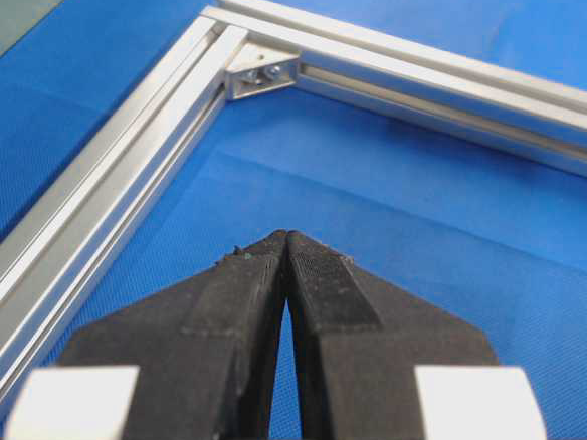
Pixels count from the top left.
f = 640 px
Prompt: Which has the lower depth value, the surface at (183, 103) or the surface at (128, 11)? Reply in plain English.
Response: The surface at (183, 103) is nearer.

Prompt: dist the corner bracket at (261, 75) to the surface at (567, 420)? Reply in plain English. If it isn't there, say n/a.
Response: Close to 7.4 inches.

